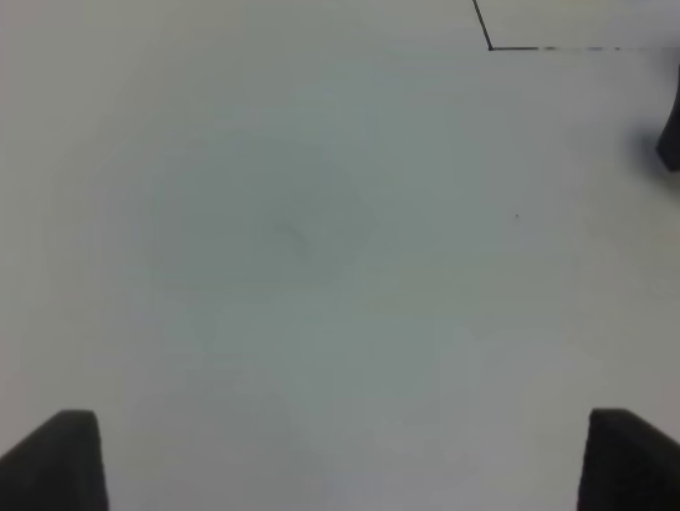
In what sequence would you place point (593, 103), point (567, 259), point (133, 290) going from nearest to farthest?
1. point (133, 290)
2. point (567, 259)
3. point (593, 103)

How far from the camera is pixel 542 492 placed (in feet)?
1.165

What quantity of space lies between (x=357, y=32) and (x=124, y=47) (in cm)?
15.5

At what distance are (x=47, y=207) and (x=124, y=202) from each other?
0.041 m

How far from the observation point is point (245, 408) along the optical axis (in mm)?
363

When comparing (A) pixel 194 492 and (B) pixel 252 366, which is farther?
(B) pixel 252 366

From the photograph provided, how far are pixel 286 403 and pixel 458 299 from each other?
0.360 feet

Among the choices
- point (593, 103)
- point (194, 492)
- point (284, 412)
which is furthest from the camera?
point (593, 103)

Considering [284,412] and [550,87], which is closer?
[284,412]

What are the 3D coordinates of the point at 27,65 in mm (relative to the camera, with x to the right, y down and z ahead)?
(-197, -120, 475)

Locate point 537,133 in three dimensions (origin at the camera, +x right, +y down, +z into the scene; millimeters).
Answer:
(125, -77, 481)

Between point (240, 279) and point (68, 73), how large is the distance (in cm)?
18.7

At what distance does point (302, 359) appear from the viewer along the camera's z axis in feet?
1.247

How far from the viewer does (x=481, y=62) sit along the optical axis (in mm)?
512

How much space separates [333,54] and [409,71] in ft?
0.171

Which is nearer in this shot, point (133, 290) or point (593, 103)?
point (133, 290)

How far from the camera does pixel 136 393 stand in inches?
14.23

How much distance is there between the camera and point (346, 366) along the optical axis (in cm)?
38.0

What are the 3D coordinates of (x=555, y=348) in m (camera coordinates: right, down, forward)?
(0.111, 0.048, 0.397)

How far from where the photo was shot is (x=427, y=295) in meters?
0.408

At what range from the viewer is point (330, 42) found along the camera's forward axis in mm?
510

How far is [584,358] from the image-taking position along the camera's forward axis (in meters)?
0.396

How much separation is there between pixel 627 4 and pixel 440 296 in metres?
0.297
